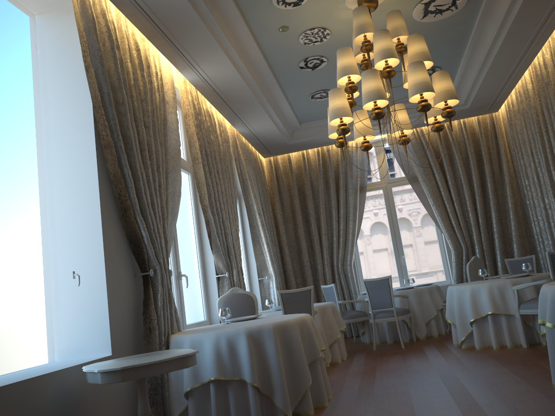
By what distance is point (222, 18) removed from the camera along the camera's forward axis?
5504mm

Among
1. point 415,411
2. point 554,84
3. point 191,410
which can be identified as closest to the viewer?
point 415,411

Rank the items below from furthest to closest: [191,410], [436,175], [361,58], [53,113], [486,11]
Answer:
[436,175], [486,11], [361,58], [53,113], [191,410]

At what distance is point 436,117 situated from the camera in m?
5.65

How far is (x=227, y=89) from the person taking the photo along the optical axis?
22.8 ft

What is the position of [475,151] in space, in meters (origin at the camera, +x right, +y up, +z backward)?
(4.10, 1.17, -9.95)

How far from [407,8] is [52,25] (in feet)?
13.4

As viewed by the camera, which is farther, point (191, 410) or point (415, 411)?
point (191, 410)

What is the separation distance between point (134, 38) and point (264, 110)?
297 centimetres

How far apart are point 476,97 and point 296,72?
11.9 feet

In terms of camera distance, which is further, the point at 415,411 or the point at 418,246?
the point at 418,246

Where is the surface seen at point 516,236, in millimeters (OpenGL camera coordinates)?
(4635, -562, -9309)

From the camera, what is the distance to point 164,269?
15.6 ft

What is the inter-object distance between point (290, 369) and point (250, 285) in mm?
4984

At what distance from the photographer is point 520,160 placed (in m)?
9.12

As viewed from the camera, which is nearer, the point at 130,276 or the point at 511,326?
the point at 130,276

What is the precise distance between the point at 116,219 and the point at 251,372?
73.5 inches

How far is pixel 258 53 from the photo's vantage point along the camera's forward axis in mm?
6473

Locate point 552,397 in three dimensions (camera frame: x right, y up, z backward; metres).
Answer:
(2.11, -1.46, -3.70)

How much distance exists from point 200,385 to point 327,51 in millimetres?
4777

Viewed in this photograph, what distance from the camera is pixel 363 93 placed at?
478 cm

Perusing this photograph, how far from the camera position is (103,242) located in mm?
4197

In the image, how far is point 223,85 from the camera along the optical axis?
682 cm
